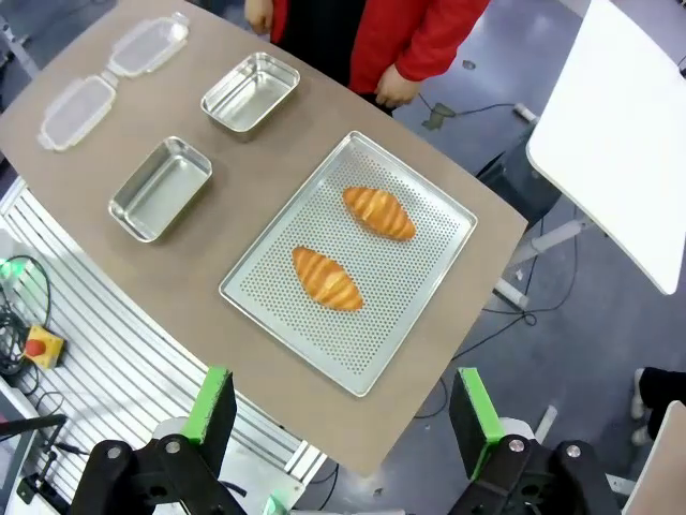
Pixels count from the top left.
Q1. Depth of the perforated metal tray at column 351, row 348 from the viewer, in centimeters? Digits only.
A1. 64.9

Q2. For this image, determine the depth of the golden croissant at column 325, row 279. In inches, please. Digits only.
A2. 24.5

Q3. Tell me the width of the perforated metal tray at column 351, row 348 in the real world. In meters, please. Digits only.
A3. 0.308

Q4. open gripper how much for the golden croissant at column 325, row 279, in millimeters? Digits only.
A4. 66

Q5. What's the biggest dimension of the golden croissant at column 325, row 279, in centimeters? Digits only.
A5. 14.1

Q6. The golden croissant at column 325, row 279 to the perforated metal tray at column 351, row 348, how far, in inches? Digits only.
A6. 5.0

